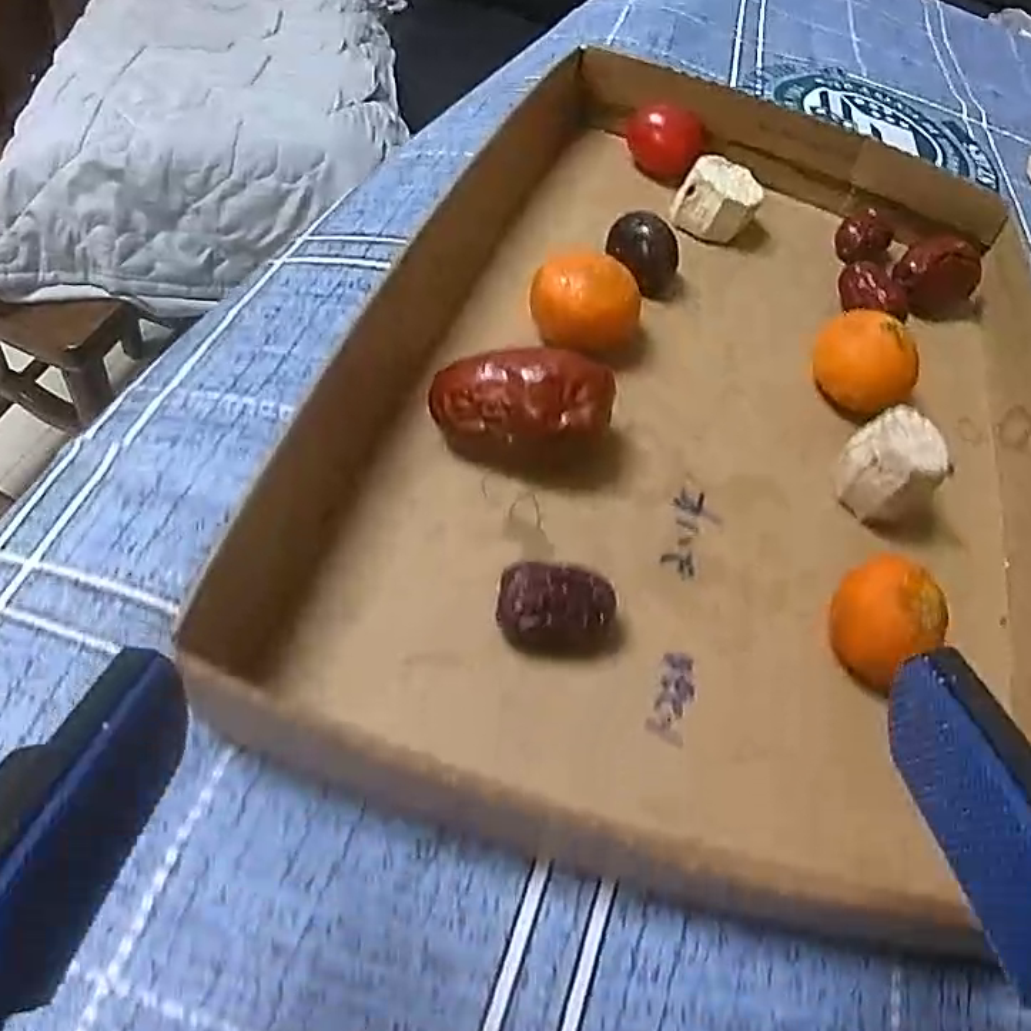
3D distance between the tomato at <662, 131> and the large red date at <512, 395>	16.6 cm
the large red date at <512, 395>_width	2.5 cm
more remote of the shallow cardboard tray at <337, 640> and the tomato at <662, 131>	the tomato
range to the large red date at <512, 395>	21.8 cm
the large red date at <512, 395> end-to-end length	4.8 cm
